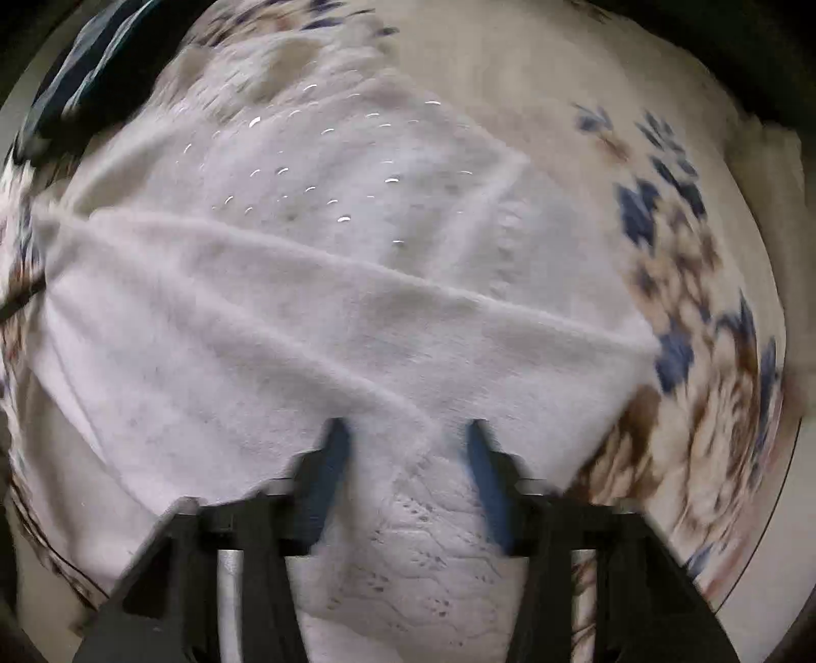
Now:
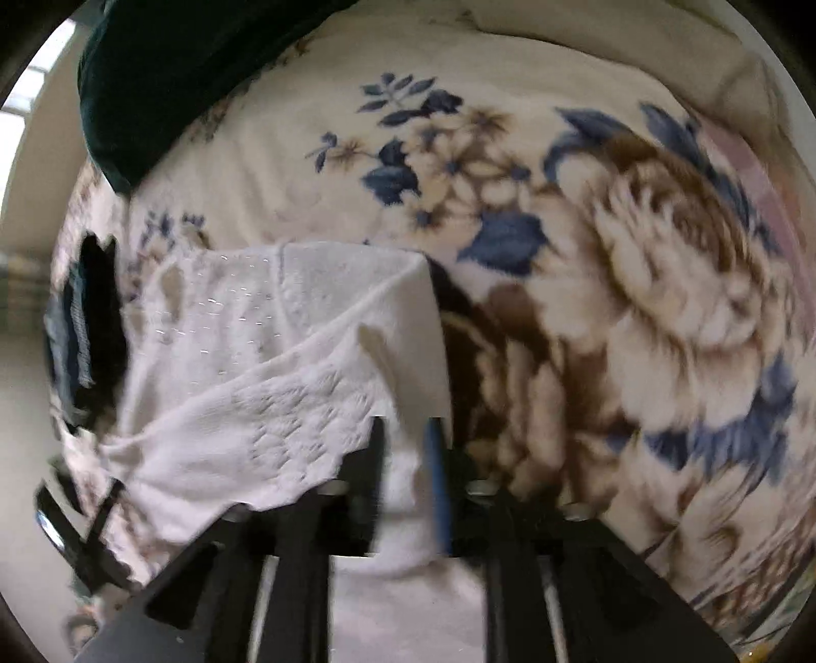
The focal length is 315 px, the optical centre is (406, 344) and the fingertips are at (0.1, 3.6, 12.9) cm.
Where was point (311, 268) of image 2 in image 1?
[554, 222]
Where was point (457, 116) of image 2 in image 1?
[697, 223]
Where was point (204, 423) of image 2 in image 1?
[214, 269]
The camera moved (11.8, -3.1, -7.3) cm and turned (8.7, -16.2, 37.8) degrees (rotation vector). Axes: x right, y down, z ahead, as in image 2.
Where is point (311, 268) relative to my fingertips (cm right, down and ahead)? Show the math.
In image 1: (554, 222)
Lens distortion: noticeable, but triangulation still works here
With the camera's turn undone = (554, 222) rotated by (-8.7, 16.2, -37.8) degrees = (552, 161)
Shift in x = 552 - 311 = 241 px
Pixels from centre = 552 - 406 = 146 px
Depth = (focal length * move right - pixels from centre * move ahead) / shift = (315 * 11.8 - 146 * (-7.3)) / 241 = (3717 - (-1065.8)) / 241 = 4782.8 / 241 = 19.8 cm
Right of the camera ~ -6.3 cm
Down from the camera ~ -5.0 cm
From the fingertips = (right, down, depth) - fingertips = (-6.3, -5.0, 19.8) - (0.1, 3.6, 12.9) = (-6.4, -8.6, 6.9) cm
Between the fingers? no
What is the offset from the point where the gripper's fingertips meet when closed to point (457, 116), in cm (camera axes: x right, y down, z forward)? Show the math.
In image 1: (697, 223)
Lens distortion: too large to triangulate
Estimated depth ~ 18.3 cm
Right of the camera ~ 3.7 cm
Down from the camera ~ -16.6 cm
From the fingertips = (right, down, depth) - fingertips = (3.7, -16.6, 18.3) - (0.1, 3.6, 12.9) = (3.6, -20.2, 5.4) cm
Between the fingers? no
